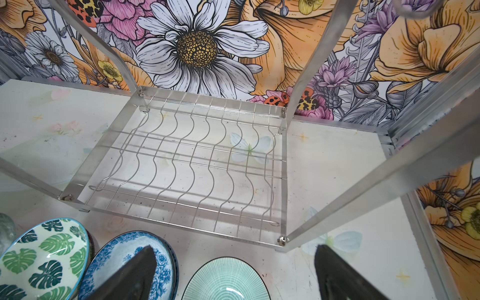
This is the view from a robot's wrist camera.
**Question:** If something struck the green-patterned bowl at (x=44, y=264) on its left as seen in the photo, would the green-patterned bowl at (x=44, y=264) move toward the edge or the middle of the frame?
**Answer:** the middle

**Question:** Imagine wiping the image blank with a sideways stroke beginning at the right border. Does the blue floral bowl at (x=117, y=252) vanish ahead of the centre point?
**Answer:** no

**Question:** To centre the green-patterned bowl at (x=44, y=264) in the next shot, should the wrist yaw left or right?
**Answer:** left

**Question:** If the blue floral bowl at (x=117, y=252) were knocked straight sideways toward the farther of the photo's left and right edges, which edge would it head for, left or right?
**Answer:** right

